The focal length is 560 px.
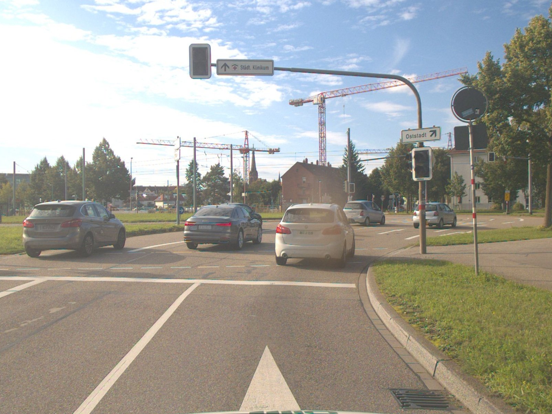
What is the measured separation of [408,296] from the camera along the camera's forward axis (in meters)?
8.41

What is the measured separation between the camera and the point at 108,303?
8.65 meters

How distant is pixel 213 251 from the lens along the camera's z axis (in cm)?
1787

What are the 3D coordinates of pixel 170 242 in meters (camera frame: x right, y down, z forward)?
(-4.11, 1.32, 21.74)

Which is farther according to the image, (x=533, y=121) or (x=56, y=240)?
(x=533, y=121)

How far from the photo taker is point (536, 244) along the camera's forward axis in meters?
19.0

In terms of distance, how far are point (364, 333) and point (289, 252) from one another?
666 centimetres

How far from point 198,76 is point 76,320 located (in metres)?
10.7

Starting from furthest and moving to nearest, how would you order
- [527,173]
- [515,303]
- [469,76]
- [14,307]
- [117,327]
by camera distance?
1. [527,173]
2. [469,76]
3. [14,307]
4. [515,303]
5. [117,327]

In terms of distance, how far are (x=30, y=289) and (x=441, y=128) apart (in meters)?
12.4

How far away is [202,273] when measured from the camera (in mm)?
12467

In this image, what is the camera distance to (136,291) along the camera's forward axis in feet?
32.1

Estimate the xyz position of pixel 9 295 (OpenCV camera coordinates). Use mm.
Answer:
(-4415, 1405, 9153)

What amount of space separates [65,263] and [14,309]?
6.38m

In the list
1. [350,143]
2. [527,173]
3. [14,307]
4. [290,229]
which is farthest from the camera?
[527,173]

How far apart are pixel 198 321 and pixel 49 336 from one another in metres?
1.93

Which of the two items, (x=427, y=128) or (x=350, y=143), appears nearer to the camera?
(x=427, y=128)

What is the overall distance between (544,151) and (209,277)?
1984cm

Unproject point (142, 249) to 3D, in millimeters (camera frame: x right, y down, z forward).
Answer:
(-4434, 1352, 18460)

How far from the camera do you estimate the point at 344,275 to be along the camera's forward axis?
12.5 m

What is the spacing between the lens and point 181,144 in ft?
101

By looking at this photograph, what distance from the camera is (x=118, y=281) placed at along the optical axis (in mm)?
10882

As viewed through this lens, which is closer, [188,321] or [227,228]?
[188,321]
